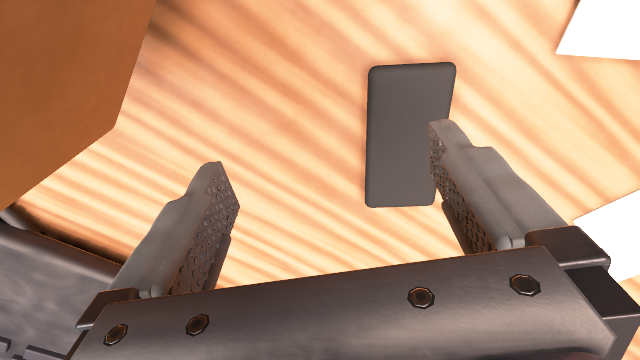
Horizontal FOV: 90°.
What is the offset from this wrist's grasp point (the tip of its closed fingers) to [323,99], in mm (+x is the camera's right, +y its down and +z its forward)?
(0, -53, 85)

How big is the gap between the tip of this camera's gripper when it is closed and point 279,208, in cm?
14.9

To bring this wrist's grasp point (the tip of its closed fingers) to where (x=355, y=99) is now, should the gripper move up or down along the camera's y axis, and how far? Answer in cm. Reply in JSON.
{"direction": "up", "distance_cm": 5.3}

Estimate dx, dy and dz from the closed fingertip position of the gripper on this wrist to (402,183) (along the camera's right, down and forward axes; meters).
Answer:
(0.064, 0.009, 0.110)

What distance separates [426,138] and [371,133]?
0.136ft

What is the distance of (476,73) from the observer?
227mm

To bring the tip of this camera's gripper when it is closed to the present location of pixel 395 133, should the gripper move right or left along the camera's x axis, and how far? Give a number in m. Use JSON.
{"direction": "right", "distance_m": 0.053}

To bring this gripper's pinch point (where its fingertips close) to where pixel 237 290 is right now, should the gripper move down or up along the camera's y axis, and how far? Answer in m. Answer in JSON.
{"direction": "down", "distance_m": 0.029}

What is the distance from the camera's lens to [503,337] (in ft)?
0.163

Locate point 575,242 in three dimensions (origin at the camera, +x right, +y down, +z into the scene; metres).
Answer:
(0.056, 0.014, 0.071)

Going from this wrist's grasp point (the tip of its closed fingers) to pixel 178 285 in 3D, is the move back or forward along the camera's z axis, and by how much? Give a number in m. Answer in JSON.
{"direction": "back", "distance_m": 0.051}

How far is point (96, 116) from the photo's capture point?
153 mm

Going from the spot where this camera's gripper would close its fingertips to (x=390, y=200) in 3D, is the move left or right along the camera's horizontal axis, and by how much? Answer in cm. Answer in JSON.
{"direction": "right", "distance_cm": 5.6}

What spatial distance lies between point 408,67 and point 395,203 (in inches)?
4.39

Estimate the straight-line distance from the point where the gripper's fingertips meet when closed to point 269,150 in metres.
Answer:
0.118

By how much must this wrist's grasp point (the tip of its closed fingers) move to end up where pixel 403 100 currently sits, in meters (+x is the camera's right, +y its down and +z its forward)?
(0.055, -0.050, 0.073)

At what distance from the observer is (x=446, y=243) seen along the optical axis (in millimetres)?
315

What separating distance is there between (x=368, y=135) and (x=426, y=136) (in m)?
0.043

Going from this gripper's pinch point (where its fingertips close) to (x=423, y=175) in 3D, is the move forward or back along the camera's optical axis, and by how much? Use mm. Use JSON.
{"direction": "forward", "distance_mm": 106}

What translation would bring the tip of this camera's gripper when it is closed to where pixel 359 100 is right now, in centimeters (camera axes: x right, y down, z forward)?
(2.6, -5.3, 8.5)
